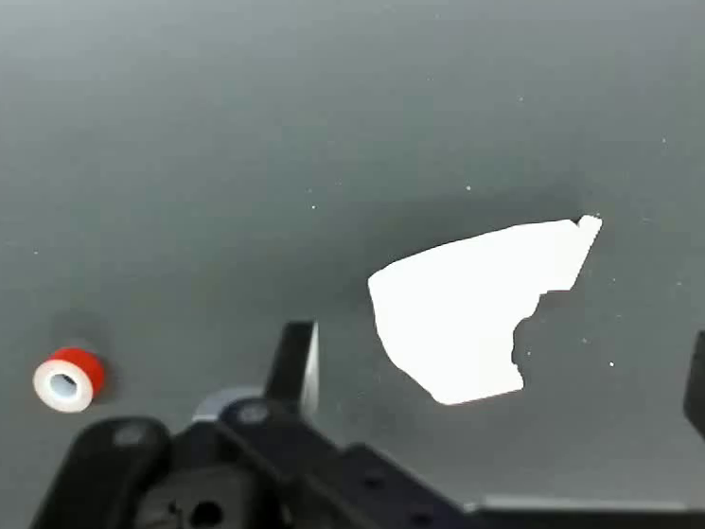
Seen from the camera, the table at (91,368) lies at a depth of 613mm.
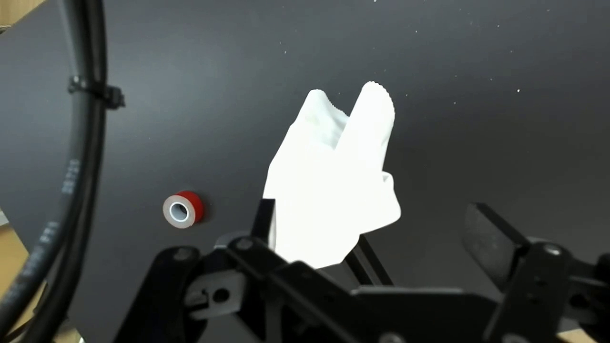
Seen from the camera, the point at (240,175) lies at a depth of 503mm.
